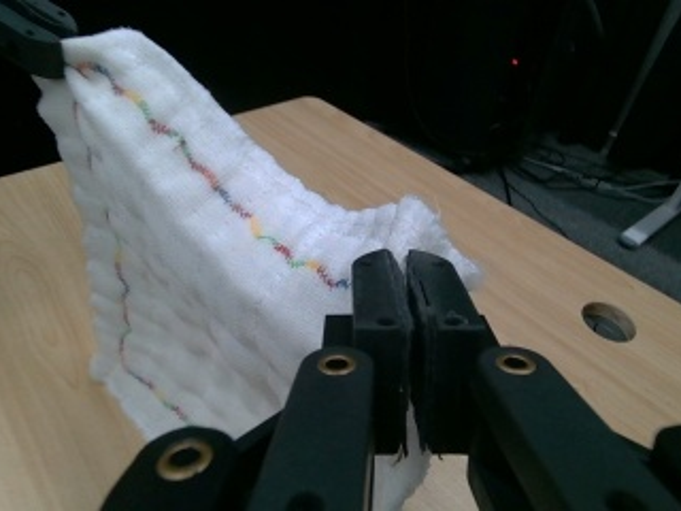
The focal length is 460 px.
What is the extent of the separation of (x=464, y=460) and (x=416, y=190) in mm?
333

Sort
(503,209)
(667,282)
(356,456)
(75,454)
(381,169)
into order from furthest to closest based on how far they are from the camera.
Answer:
(667,282) → (381,169) → (503,209) → (75,454) → (356,456)

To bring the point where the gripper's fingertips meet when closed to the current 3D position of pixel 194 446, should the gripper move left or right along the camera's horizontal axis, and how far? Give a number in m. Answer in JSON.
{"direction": "left", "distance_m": 0.032}

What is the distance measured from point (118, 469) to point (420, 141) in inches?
69.34

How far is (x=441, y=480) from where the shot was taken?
0.305 meters

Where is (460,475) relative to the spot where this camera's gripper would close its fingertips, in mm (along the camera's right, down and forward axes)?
(68, 141, 196)

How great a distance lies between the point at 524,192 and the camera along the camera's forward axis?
5.779 ft

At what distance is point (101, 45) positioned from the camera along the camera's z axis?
0.666 feet

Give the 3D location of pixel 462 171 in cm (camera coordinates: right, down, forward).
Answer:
(49.2, -33.7, 183.2)

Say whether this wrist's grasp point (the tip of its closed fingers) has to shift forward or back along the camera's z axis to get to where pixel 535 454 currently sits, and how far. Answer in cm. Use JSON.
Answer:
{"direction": "back", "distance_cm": 5.9}

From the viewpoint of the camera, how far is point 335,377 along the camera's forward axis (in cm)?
6.7

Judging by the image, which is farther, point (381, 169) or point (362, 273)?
point (381, 169)

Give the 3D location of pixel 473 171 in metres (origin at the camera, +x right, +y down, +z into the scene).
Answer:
(0.542, -0.342, 1.854)

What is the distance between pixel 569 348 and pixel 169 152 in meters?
0.360

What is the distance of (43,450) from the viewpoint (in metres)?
0.305

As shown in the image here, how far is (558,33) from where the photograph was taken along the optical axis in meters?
1.590

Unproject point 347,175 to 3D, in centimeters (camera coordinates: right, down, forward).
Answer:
(1.0, -9.9, 57.7)

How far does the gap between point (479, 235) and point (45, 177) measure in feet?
1.603

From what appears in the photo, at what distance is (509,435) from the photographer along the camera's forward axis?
0.194 ft

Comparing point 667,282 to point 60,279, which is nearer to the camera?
point 60,279

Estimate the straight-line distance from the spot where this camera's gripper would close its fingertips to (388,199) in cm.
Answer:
44.3

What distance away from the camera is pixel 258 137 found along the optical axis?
0.631 meters

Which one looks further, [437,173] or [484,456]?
[437,173]

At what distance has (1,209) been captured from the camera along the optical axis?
0.481 m

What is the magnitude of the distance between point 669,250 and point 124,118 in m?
1.843

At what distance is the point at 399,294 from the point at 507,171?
6.356ft

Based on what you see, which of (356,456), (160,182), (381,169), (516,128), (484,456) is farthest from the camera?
(516,128)
